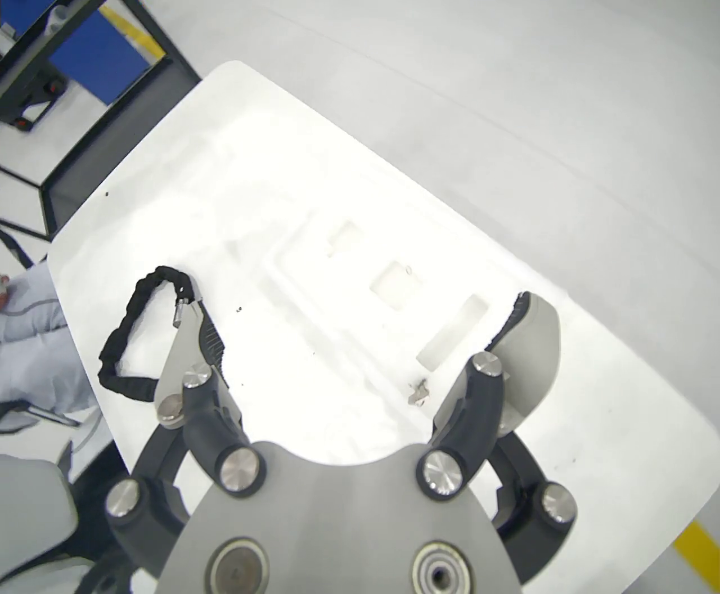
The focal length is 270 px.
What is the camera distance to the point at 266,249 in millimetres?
411

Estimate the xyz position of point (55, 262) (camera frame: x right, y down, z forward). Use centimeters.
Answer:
(-60.9, -4.2, 52.5)

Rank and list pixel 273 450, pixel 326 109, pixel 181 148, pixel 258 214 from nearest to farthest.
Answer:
pixel 273 450 → pixel 258 214 → pixel 181 148 → pixel 326 109

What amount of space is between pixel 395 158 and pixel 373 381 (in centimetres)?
101.3

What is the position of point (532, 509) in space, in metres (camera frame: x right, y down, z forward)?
(0.046, 0.057, 0.061)

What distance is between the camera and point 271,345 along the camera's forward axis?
372mm

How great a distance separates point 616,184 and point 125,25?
3.213 m

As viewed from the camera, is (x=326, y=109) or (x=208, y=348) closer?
(x=208, y=348)

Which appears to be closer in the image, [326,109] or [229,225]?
[229,225]

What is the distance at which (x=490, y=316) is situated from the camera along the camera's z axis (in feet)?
0.930

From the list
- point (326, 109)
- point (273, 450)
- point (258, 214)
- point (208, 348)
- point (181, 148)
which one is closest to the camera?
point (273, 450)

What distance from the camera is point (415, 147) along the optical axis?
108.8 centimetres

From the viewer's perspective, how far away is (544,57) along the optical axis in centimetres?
104.3

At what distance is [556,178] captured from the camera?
911 mm

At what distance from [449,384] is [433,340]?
0.161 ft

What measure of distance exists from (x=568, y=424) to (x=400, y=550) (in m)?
0.331

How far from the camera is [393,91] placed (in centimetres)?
119.1

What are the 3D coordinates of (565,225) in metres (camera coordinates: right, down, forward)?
(0.738, -0.193, 0.864)

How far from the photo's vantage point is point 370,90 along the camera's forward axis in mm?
1223

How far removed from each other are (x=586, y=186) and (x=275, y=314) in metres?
1.130

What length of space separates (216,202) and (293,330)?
10.48 inches

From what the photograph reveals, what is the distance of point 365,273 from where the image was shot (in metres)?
0.334

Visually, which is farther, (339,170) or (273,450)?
(339,170)
